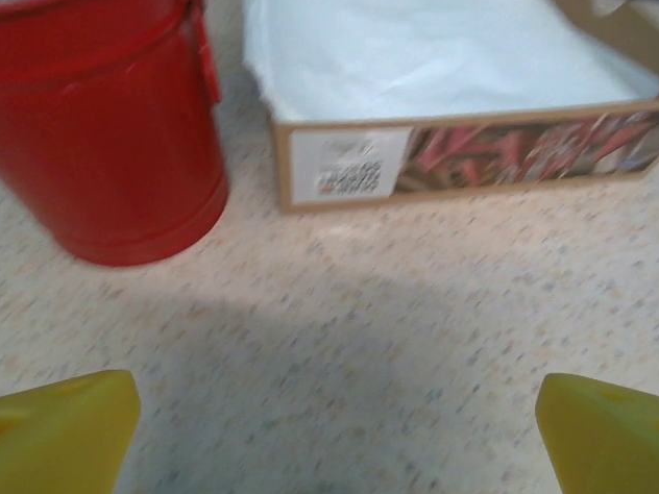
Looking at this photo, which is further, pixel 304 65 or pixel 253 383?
pixel 304 65

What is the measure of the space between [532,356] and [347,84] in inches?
6.19

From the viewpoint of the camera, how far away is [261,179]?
0.220 meters

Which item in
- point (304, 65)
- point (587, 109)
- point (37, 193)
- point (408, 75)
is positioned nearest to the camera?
point (37, 193)

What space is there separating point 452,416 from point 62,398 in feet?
0.428

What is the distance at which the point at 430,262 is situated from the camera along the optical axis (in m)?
0.194

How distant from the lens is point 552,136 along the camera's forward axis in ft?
0.609

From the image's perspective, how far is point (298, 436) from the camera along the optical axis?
0.489 feet

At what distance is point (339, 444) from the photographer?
5.82 inches

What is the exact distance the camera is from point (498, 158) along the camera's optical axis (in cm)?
19.3

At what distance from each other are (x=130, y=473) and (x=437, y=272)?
146 millimetres

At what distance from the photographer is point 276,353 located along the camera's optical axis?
6.55 inches

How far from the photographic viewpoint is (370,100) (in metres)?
0.210

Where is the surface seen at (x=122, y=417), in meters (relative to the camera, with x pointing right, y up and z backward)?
(-0.045, -0.037, -0.088)

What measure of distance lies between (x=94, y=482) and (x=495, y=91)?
0.782ft

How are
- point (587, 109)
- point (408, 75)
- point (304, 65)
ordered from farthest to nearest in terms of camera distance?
1. point (408, 75)
2. point (304, 65)
3. point (587, 109)

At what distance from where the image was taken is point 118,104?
0.127m

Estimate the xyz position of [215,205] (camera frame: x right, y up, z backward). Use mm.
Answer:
(-55, 20, -196)

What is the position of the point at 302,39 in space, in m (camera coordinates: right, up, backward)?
(-0.014, 0.112, -0.217)

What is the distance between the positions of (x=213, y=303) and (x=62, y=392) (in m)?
0.099

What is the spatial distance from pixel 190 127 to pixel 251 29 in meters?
0.062

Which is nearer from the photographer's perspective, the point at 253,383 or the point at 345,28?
the point at 253,383

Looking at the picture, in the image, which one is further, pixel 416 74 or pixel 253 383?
pixel 416 74
